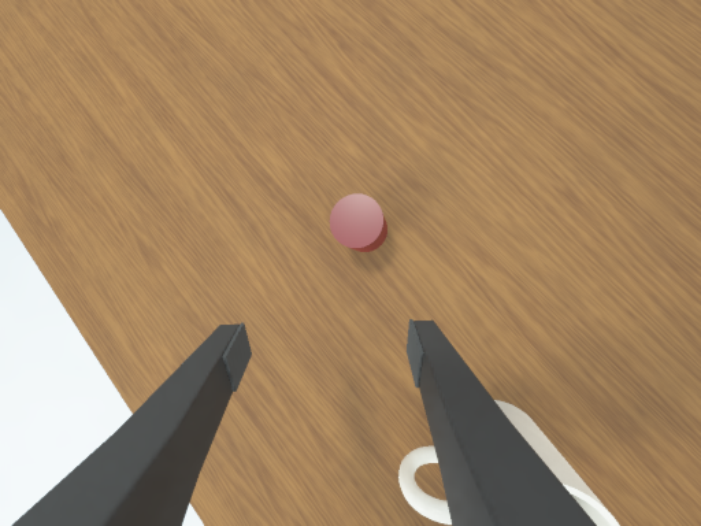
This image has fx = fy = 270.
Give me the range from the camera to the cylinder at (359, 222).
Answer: 190 millimeters
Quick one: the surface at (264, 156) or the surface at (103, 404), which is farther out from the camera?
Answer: The surface at (103, 404)
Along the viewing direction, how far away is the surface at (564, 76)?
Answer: 206 millimeters
